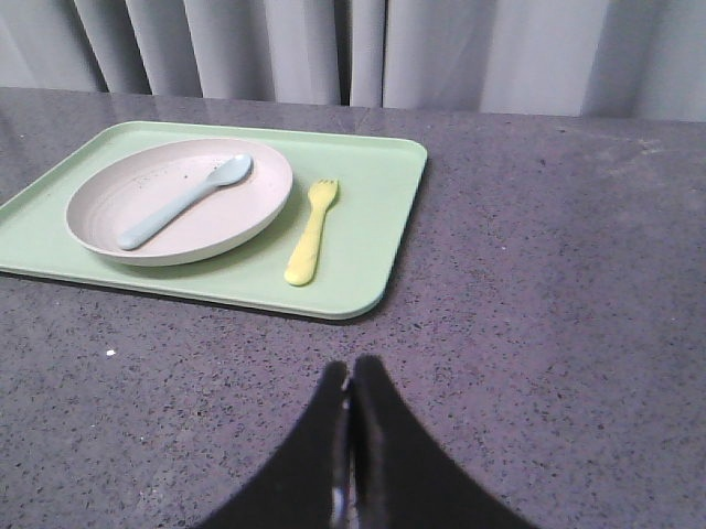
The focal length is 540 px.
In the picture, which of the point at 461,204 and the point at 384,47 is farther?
the point at 384,47

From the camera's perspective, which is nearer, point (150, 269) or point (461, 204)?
point (150, 269)

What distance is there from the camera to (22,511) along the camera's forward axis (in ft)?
0.957

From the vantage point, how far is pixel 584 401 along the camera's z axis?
32.3 cm

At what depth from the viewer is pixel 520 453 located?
300mm

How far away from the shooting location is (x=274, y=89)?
0.727 metres

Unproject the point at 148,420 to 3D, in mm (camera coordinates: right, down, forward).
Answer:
(-122, 103, 333)

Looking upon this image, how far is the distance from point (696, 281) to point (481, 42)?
0.362 m

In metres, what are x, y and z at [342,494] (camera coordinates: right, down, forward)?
(-0.001, 0.031, 0.069)

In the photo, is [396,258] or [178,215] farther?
[178,215]

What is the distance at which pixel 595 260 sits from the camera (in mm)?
423

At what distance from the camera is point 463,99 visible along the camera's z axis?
67.2 cm

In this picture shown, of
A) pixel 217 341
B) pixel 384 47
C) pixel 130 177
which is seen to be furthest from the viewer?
pixel 384 47

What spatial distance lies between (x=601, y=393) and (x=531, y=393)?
4.1 cm

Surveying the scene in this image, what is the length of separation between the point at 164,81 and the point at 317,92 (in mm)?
231

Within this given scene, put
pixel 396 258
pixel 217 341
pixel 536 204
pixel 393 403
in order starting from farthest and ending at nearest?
pixel 536 204
pixel 396 258
pixel 217 341
pixel 393 403

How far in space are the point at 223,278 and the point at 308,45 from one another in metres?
0.361

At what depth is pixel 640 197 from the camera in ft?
1.594

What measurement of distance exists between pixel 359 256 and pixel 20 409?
0.254 meters

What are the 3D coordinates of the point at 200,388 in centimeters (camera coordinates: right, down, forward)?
(-9.6, 8.7, 34.9)

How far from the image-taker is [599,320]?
374 millimetres

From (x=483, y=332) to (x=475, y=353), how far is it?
0.020 m

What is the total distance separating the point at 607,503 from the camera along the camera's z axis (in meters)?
0.276
